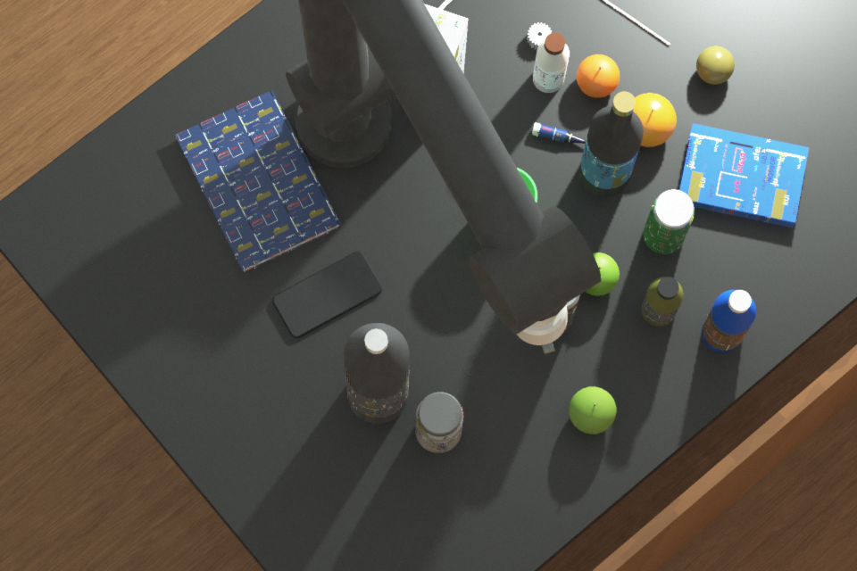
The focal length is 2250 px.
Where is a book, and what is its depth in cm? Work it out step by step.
Pixel: (258, 181)
Endpoints: (224, 113), (292, 249)
Size in pixels = sqrt((292 - 224)**2 + (249 - 113)**2) = 152 px
Physical size ~ 23.4 cm
Distance from the camera = focal length * physical size / size in pixels = 2250 * 23.4 / 152 = 346.4 cm
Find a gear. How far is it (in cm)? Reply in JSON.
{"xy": [537, 35], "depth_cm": 336.4}
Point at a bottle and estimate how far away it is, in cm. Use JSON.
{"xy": [551, 63], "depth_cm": 325.9}
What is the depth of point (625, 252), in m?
3.297
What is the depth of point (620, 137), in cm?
311.1
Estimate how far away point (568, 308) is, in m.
3.136
